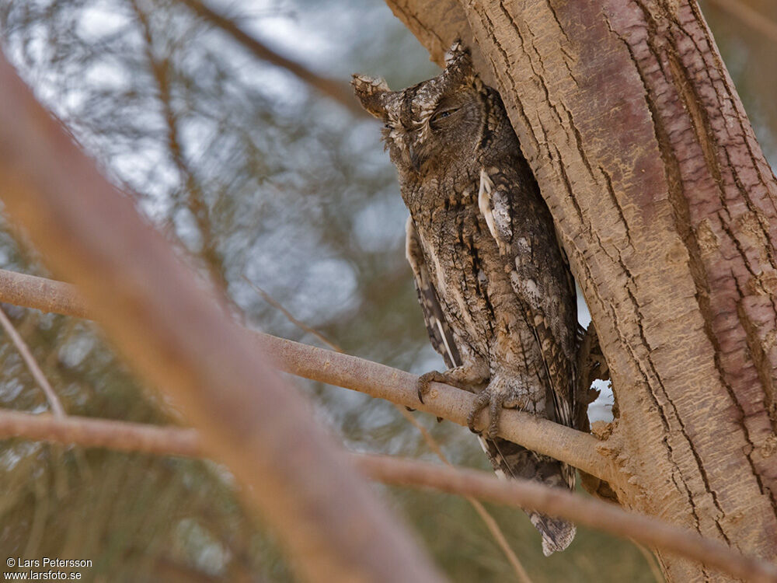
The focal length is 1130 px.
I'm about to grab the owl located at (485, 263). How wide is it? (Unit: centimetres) 5.7
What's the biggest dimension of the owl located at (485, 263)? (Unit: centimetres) 19.0
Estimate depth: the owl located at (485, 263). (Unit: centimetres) 43.8
